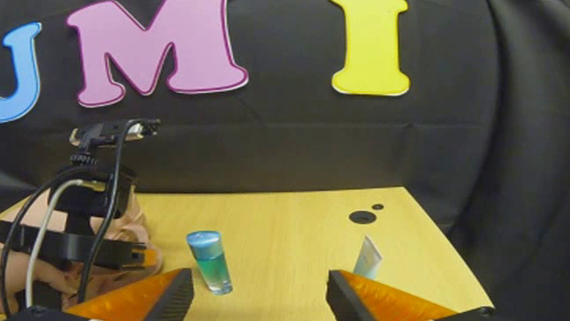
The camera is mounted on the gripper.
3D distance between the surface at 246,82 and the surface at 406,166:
16.4 inches
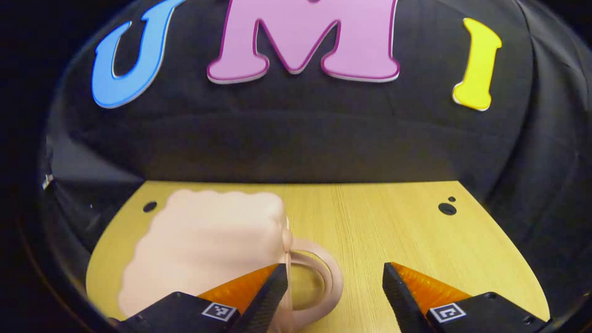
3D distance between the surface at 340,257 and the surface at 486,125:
21.8 inches
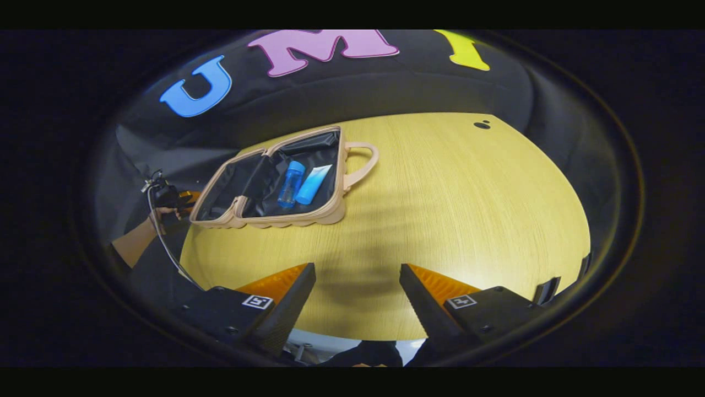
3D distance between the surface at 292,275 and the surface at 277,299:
1.6 inches
